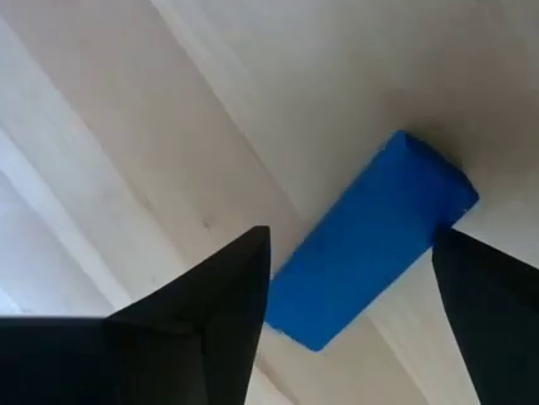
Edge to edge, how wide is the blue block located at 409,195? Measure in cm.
About 2.7 centimeters, judging by the image.
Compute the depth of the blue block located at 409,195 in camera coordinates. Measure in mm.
108 millimeters, roughly.
